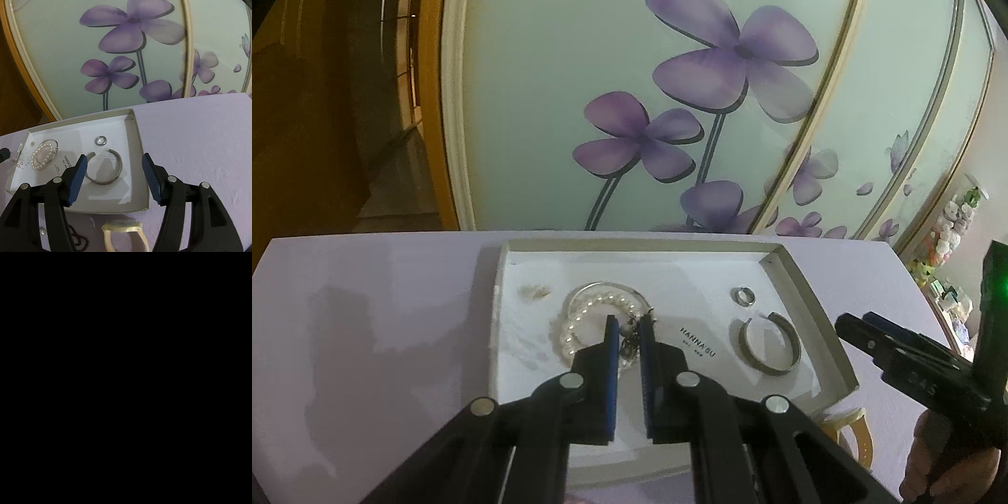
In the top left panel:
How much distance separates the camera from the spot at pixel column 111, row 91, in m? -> 0.614 metres
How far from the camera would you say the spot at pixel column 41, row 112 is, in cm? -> 172.9 centimetres
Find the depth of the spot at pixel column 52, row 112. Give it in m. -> 0.632 metres
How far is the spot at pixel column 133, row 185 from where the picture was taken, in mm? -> 164 millimetres
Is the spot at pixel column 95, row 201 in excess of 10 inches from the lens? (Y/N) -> N
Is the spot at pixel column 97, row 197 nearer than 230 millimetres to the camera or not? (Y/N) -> Y
